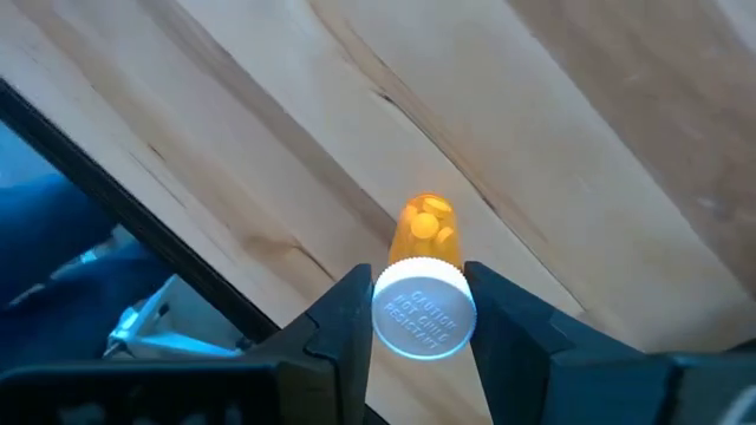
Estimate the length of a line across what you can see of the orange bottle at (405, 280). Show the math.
Actual size ≈ 2.1 cm
Opposite edges: (375, 287), (462, 269)
Apparent size = √((462 − 375)² + (287 − 269)²) = 89 px
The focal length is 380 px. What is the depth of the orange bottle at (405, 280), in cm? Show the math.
Depth = focal length × actual size / apparent size = 380 × 2.1 / 89 = 9.0 cm
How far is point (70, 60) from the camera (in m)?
0.175
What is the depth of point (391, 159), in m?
0.164
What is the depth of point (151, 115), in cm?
17.8
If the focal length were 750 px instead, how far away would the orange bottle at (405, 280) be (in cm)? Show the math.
Depth = focal length × actual size / apparent size = 750 × 2.1 / 89 = 17.7 cm
